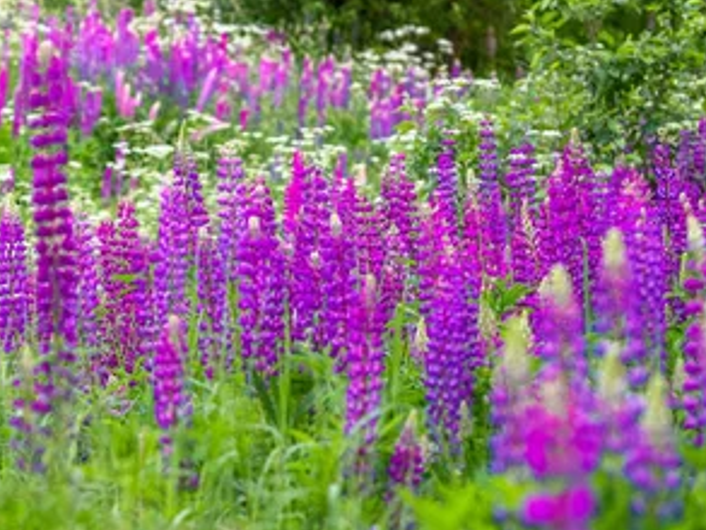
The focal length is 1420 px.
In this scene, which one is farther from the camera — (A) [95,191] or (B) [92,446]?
(A) [95,191]

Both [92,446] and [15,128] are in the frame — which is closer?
[92,446]

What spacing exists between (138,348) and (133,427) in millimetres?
859

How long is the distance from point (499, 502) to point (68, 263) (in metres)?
1.40

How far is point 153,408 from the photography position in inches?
161

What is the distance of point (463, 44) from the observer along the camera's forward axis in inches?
660

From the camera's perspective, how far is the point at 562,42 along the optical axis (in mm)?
8144

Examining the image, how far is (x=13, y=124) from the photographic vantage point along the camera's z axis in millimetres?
10478

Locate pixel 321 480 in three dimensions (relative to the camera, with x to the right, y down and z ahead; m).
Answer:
(-0.08, 0.53, 3.48)

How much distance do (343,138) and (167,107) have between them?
147 centimetres

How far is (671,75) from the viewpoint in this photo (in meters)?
7.69

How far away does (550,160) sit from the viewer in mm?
7393

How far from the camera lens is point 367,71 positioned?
546 inches

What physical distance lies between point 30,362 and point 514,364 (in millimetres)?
1190

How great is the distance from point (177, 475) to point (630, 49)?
4850 millimetres

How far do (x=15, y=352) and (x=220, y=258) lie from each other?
0.85 metres

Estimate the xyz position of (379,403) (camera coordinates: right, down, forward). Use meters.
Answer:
(0.07, 0.37, 3.77)

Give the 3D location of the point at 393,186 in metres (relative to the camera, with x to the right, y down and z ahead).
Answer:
(0.15, -0.29, 5.38)

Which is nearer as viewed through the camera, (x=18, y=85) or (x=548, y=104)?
(x=548, y=104)

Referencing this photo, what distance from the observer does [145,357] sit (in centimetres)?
442

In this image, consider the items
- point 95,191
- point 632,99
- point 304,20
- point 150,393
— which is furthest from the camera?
point 304,20

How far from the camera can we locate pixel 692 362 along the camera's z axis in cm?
344

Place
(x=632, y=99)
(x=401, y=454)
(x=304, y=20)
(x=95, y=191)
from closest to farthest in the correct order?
(x=401, y=454) < (x=632, y=99) < (x=95, y=191) < (x=304, y=20)
